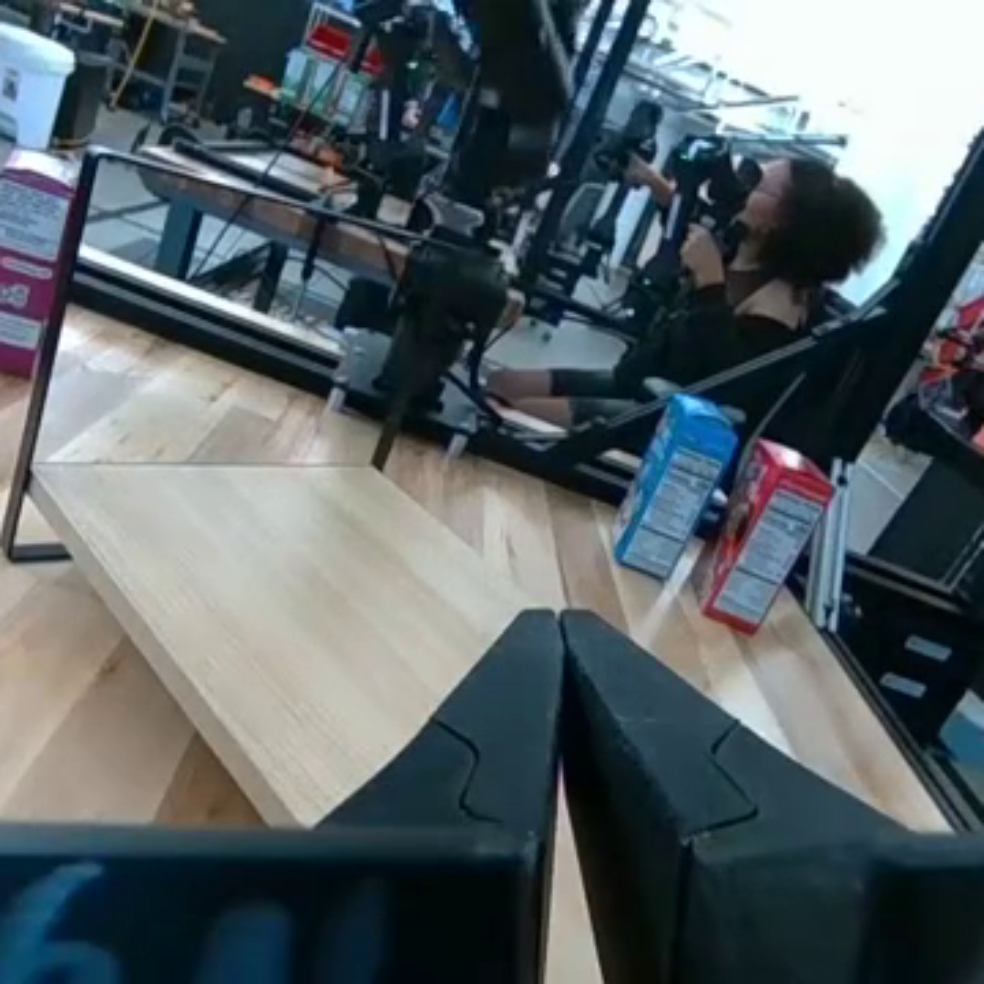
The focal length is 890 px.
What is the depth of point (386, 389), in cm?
75.5
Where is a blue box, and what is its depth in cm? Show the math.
Pixel: (690, 452)
Opposite edges: (637, 568), (710, 406)
Size in the image = √((710 - 637)² + (568 - 406)²) = 178 px
Real size ≈ 13.5 cm
Depth = focal length × real size / size in the image = 890 × 13.5 / 178 = 67.5 cm
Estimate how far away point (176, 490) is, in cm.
40.9
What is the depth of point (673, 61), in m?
3.754
